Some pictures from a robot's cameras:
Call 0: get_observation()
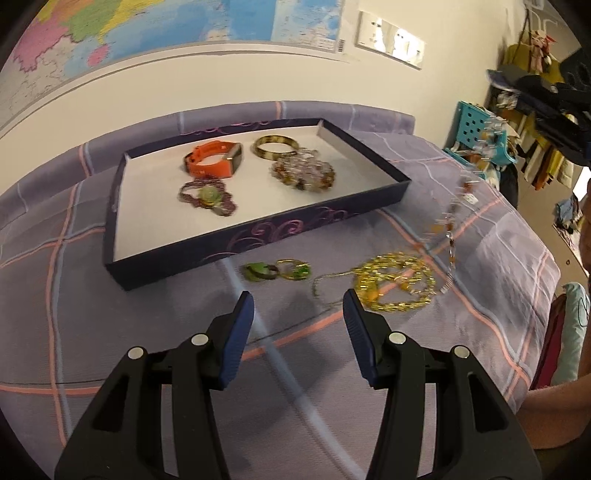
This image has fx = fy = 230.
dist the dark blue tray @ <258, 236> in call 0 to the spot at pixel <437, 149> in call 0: 19.5 in
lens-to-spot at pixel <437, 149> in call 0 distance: 17.0 in
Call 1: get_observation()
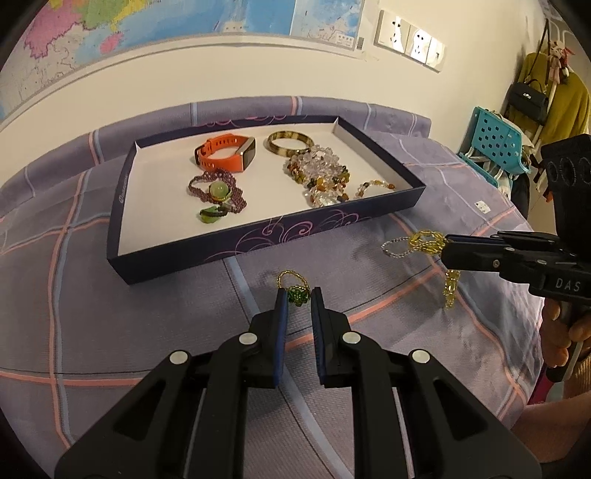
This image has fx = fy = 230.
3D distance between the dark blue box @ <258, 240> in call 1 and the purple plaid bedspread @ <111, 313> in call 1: 4.9 in
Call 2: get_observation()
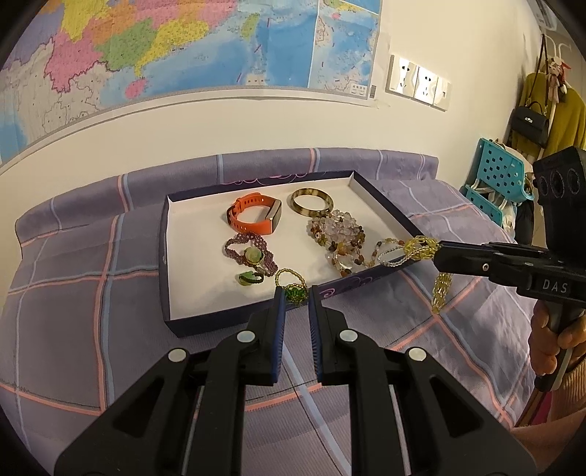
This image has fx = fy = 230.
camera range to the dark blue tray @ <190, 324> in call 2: 6.0 in
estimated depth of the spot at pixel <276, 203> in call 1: 8.0 in
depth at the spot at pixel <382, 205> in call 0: 9.1 in
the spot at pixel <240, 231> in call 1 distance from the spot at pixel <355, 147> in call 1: 9.2 in
